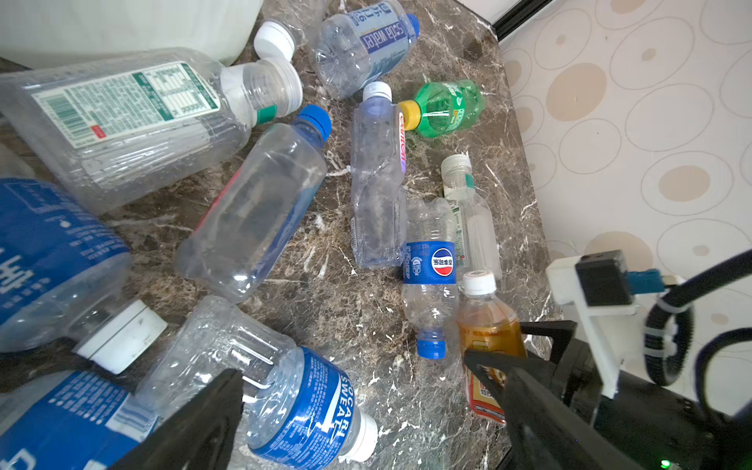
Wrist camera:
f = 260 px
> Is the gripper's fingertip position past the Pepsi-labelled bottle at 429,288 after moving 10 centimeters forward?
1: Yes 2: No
2
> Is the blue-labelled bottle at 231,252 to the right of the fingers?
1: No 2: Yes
1
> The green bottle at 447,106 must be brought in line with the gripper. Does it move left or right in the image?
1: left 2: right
1
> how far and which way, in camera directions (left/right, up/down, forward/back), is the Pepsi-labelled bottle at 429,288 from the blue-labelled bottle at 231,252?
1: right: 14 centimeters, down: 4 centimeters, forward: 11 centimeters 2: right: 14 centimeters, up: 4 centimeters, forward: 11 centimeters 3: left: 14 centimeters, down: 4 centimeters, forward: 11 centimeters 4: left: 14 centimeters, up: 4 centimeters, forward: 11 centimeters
1
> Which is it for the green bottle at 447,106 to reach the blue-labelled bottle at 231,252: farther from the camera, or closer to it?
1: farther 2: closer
2
